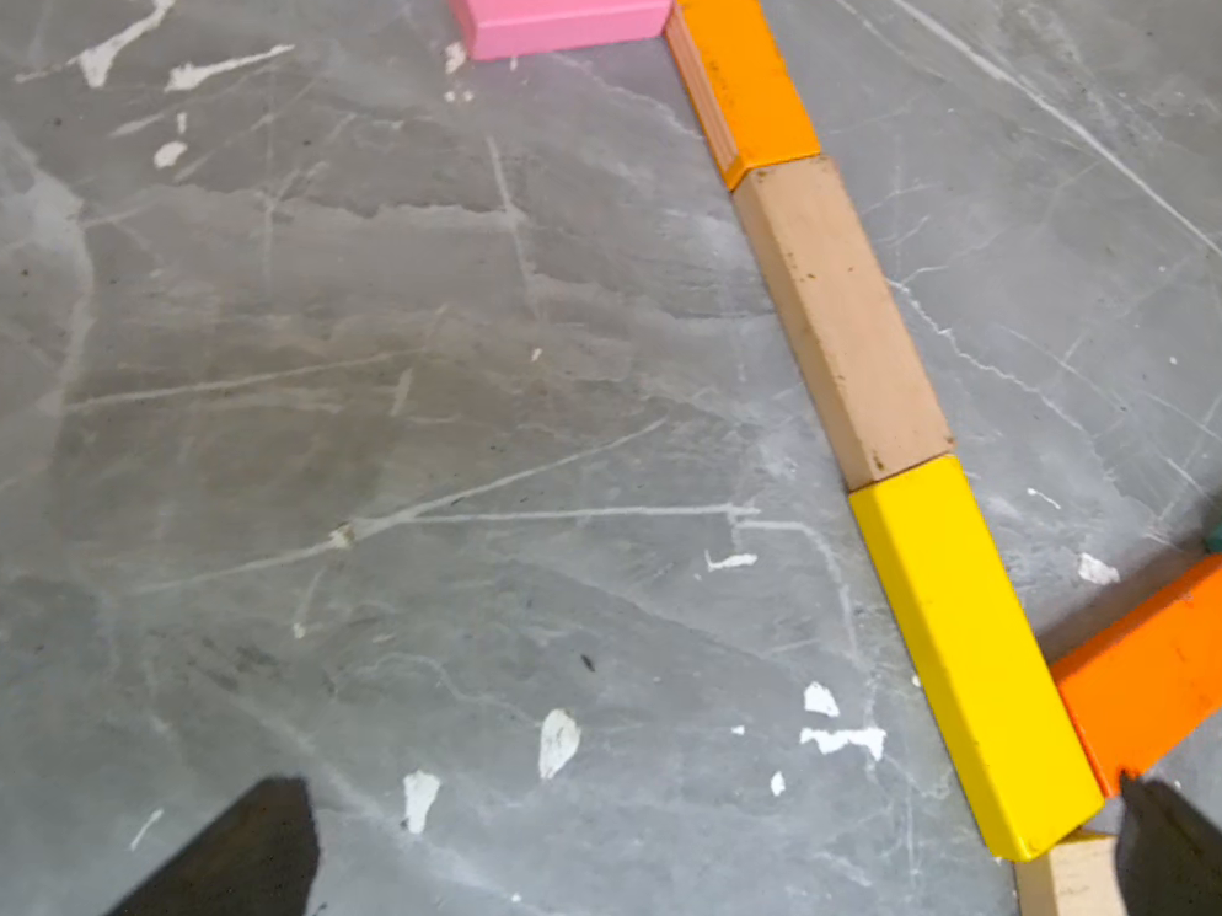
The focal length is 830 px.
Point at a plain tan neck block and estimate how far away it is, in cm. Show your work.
Position in the image: (884, 421)
Edges: (781, 163), (903, 471)
Size in pixels = √((903 - 781)² + (471 - 163)²) = 331 px
Actual size ≈ 8.8 cm
Depth = focal length × actual size / size in pixels = 830 × 8.8 / 331 = 22.1 cm
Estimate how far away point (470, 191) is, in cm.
21.8
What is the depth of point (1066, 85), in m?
0.318
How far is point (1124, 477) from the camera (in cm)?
26.4
